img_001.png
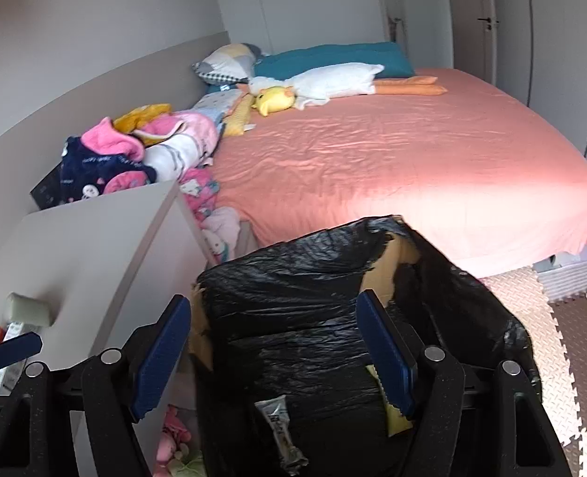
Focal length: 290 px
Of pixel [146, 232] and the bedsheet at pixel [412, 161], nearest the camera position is pixel [146, 232].
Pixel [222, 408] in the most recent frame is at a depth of 30.7 centimeters.
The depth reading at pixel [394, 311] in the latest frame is 52.3 centimeters.
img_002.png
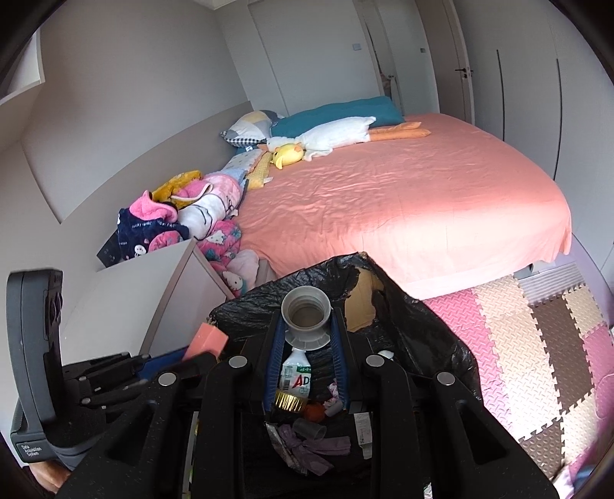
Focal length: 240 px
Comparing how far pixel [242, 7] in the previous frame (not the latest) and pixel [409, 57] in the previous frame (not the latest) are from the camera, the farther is pixel [409, 57] in the previous frame (not the latest).
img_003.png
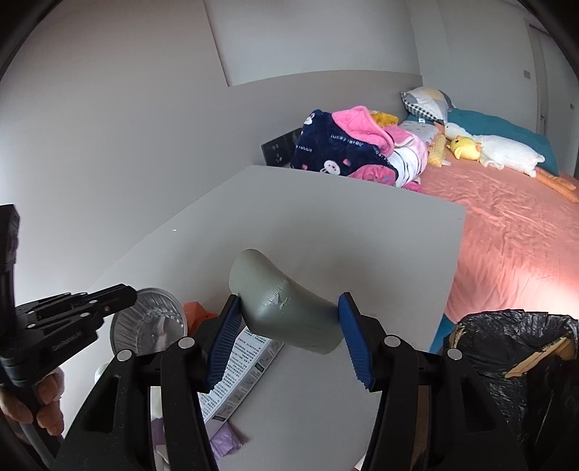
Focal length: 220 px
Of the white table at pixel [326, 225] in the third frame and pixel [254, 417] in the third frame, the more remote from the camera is the white table at pixel [326, 225] in the third frame.
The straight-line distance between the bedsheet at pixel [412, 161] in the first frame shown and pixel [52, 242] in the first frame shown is 100.9 centimeters.
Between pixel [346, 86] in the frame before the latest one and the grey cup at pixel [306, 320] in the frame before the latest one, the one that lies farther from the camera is pixel [346, 86] in the frame before the latest one.
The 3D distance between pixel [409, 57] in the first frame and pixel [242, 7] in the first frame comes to 246.4 centimeters.
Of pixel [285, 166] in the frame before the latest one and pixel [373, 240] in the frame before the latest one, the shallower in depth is pixel [373, 240] in the frame before the latest one.
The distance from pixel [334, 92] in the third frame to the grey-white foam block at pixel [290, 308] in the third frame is 87.9 centimeters.
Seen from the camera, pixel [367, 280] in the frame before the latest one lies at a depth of 43.9 centimeters.
